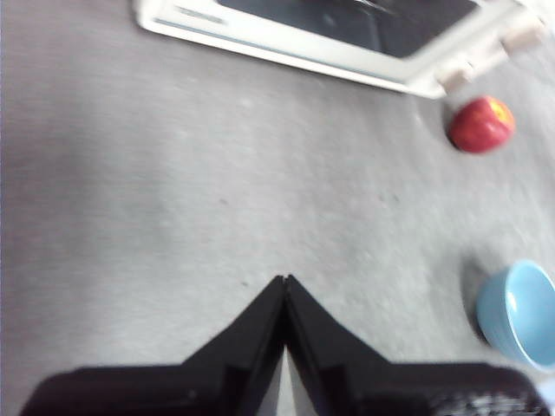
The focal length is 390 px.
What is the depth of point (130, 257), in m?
0.29
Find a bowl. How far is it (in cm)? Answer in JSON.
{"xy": [519, 315], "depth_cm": 49.0}
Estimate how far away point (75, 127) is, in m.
0.29
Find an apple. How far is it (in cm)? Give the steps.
Position in the image: (481, 123)
Endpoints: (464, 104), (497, 148)
Apparent size = √((497 − 464)² + (148 − 104)²) = 55 px
Real size ≈ 7.1 cm
Depth = focal length × real size ÷ apparent size = 390 × 7.1 ÷ 55 = 50.3 cm
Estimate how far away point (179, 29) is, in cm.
32.4
